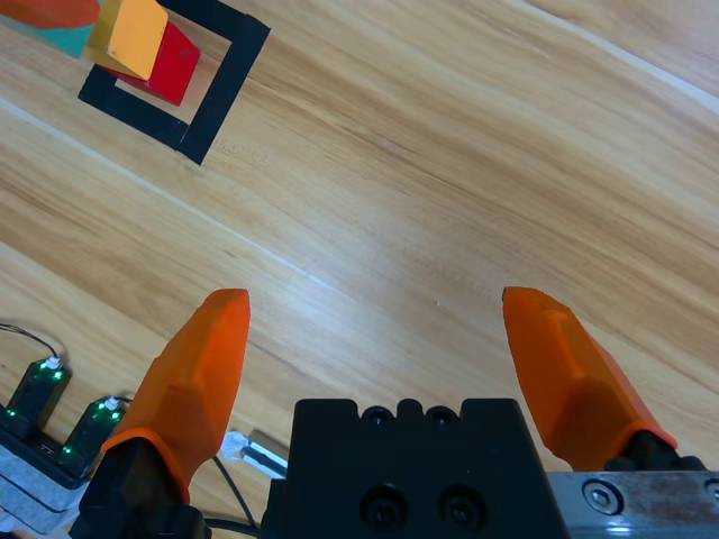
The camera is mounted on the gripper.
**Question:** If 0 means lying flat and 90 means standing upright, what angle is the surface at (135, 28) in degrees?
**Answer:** 86°

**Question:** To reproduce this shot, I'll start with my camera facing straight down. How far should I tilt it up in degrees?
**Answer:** 6°

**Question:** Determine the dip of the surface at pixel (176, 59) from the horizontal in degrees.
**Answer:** 88°

